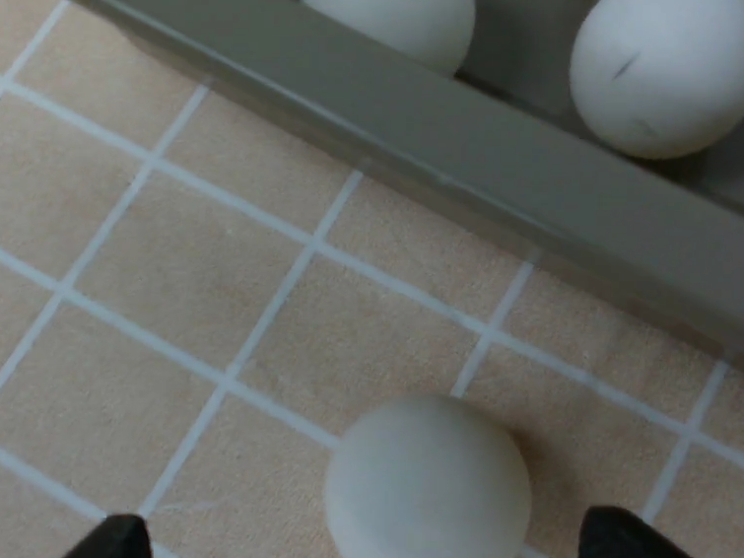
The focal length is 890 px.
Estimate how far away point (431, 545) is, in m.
0.159
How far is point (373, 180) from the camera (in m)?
0.219
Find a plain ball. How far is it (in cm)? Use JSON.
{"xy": [427, 484], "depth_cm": 16.0}
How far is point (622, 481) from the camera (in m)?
0.193
